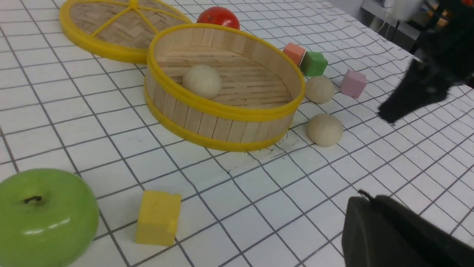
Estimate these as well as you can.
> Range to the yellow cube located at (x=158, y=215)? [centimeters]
29.4 cm.
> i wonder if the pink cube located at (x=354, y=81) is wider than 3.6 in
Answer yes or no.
No.
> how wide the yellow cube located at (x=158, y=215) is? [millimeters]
33 mm.
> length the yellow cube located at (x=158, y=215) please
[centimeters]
4.7 cm.
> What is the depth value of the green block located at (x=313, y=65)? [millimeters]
632 mm.
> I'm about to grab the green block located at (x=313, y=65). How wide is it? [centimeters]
4.7 cm.
